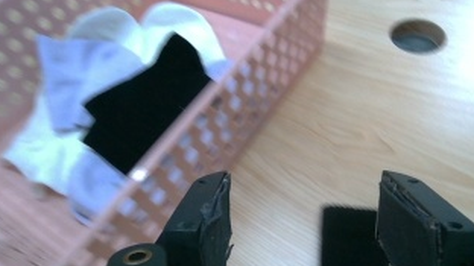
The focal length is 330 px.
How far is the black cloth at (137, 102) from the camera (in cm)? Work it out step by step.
Physical size ≈ 12.1 cm
Opposite edges: (94, 151), (191, 44)
Size in pixels = √((191 - 94)² + (151 - 44)²) = 144 px
Distance = focal length × physical size / size in pixels = 330 × 12.1 / 144 = 27.7 cm
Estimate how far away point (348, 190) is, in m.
0.233
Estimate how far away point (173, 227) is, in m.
0.074
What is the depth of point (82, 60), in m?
0.288
